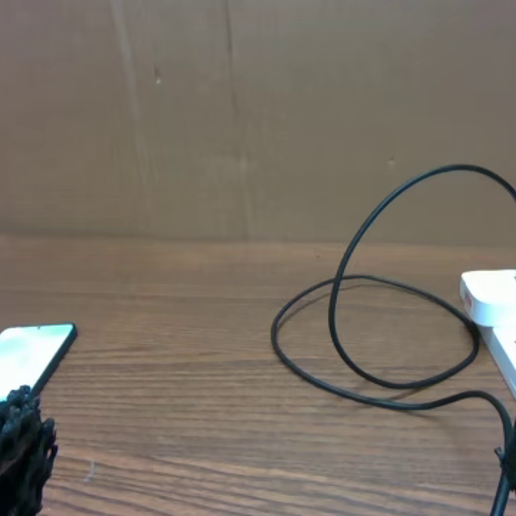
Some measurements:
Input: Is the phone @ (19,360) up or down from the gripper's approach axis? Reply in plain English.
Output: To aim directly at the phone @ (19,360), the end effector must shift, in its own frame, down.
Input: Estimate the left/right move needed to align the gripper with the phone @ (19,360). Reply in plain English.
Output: Taken left-right from the claw, the phone @ (19,360) is located 24.1 cm left.
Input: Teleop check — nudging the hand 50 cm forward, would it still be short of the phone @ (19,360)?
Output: no
